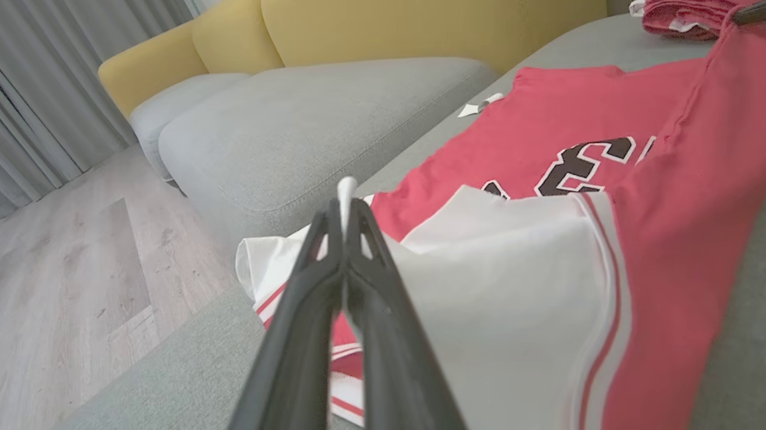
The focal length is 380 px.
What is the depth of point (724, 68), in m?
0.24
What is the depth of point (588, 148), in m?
0.29
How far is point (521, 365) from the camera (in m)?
0.12
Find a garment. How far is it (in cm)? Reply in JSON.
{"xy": [568, 286], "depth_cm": 13.1}
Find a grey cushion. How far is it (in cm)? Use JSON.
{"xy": [308, 125], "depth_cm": 68.2}
